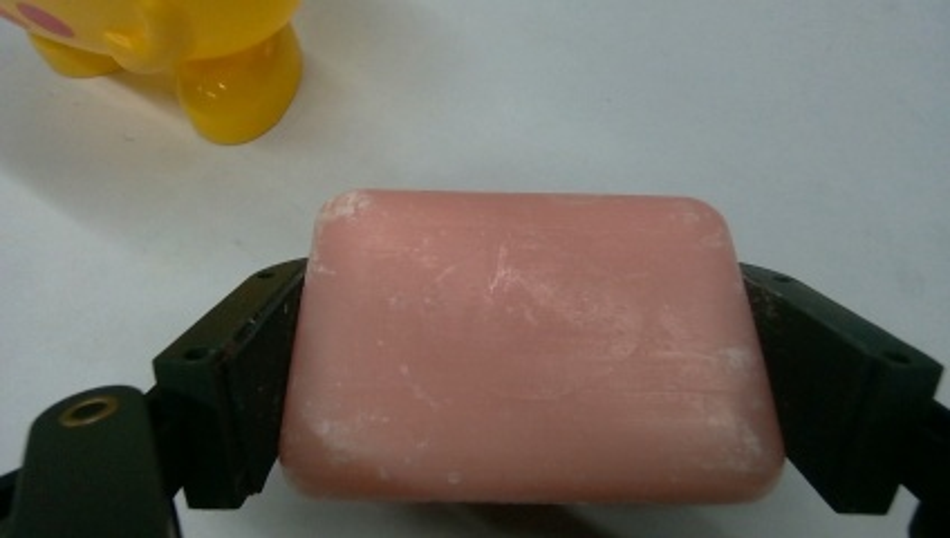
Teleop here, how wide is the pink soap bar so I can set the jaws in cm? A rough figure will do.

Approximately 5 cm.

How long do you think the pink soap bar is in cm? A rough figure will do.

Approximately 7 cm.

